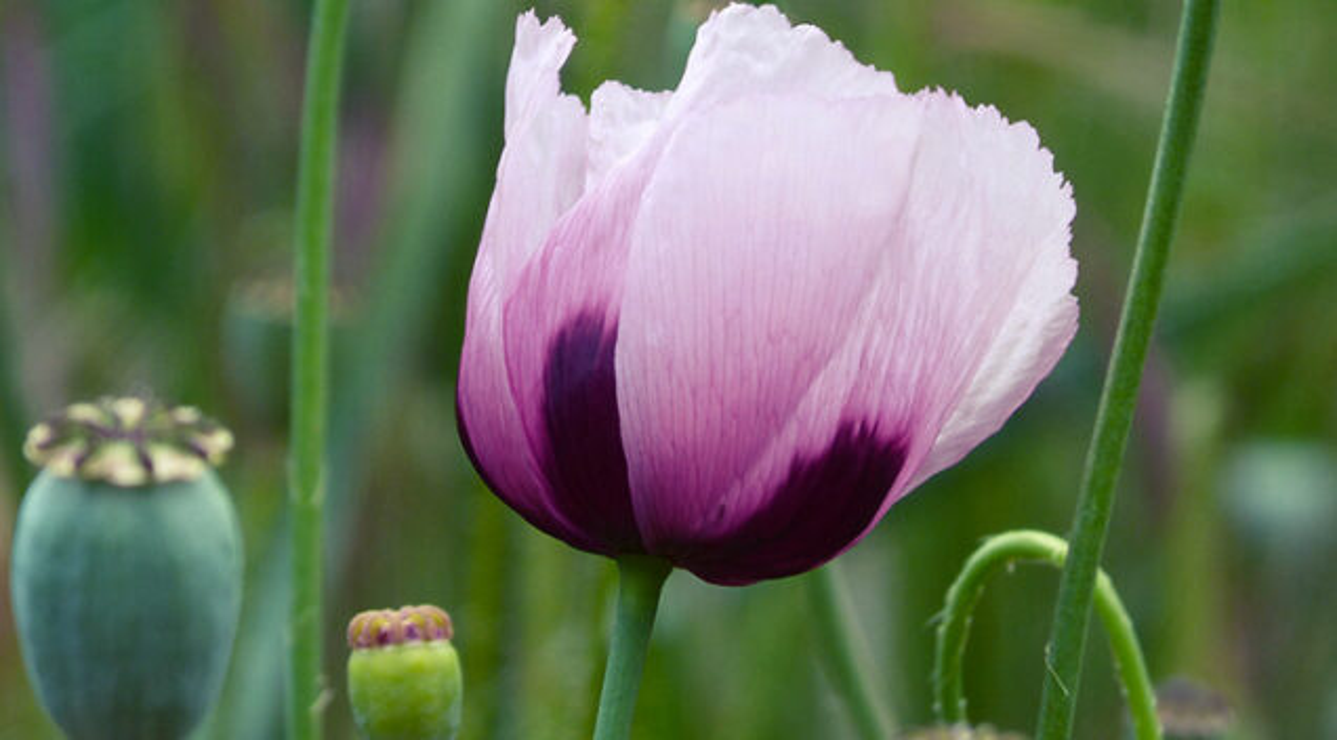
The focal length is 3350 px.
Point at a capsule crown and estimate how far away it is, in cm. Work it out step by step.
Pixel: (129, 442)
Edge pixels: (26, 442), (232, 442)
Apparent size = 232 - 26 = 206 px
Real size ~ 2.2 cm
Distance = focal length * real size / apparent size = 3350 * 2.2 / 206 = 35.8 cm
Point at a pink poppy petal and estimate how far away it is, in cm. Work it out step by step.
Pixel: (505, 253)
Edge pixels: (497, 492), (547, 22)
Apparent size = sqrt((547 - 497)**2 + (492 - 22)**2) = 473 px
Real size ~ 4.7 cm
Distance = focal length * real size / apparent size = 3350 * 4.7 / 473 = 33.3 cm
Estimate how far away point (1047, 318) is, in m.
0.332
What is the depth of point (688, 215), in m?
0.317
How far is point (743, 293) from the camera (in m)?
0.317
